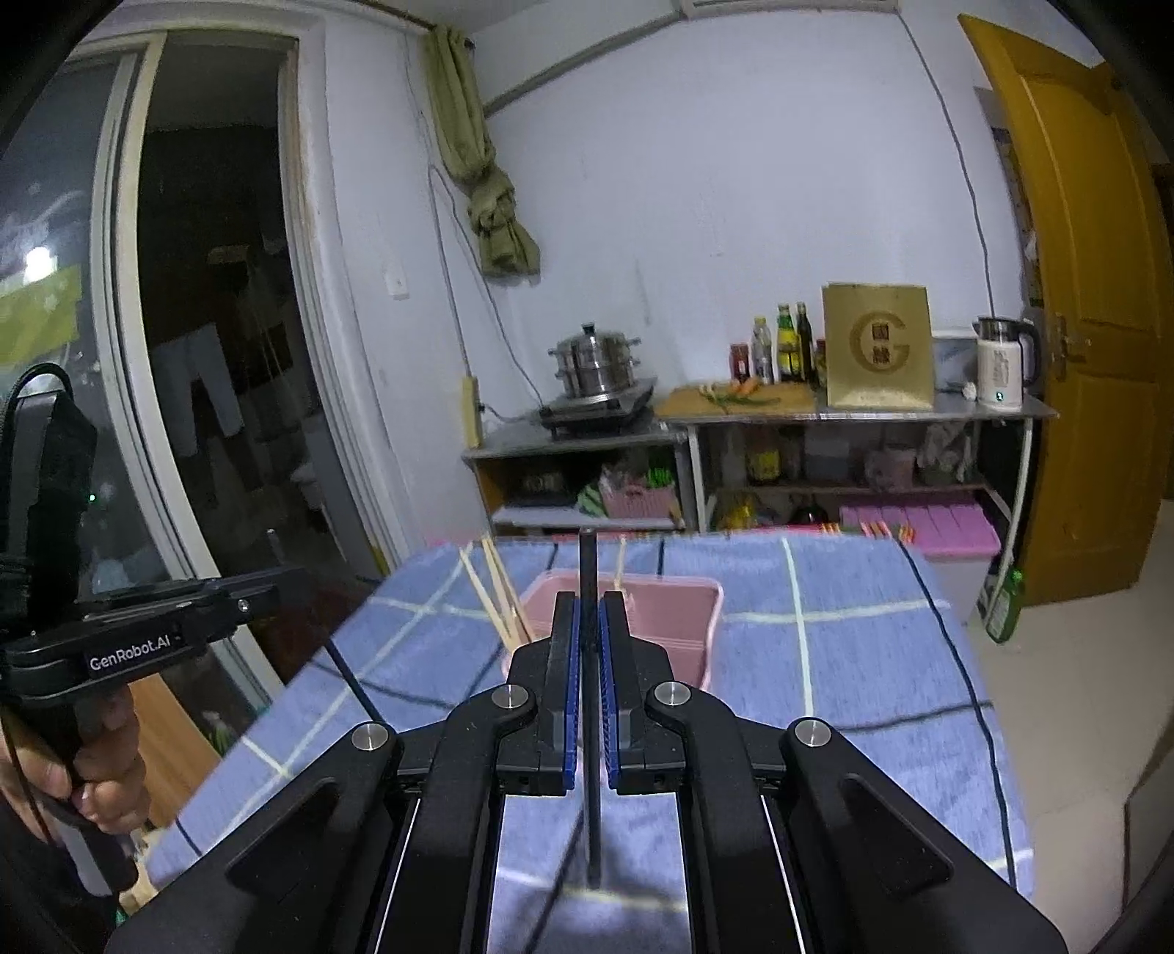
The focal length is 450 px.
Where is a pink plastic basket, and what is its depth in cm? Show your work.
Position in the image: (633, 501)
Endpoints: (603, 503), (675, 501)
Span in the image = sqrt((675 - 603)**2 + (503 - 501)**2) = 72 px
Physical span ~ 21.8 cm
Depth = focal length * physical span / span in the image = 450 * 21.8 / 72 = 136.2 cm
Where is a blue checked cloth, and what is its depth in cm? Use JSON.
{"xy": [829, 627], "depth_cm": 40.2}
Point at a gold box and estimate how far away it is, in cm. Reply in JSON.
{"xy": [878, 336], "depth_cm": 87.0}
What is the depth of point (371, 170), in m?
1.01
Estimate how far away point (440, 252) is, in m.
1.32
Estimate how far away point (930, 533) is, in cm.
105.7
